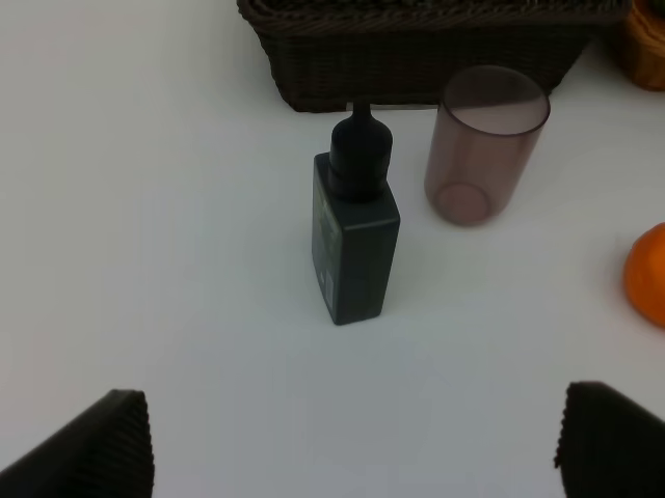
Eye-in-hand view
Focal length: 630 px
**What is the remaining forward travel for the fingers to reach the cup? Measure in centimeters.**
28.1 centimeters

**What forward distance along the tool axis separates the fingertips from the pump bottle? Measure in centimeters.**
21.4 centimeters

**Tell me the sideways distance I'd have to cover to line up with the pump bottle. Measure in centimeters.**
right by 0.8 centimeters

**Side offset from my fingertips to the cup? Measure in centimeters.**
right by 8.9 centimeters

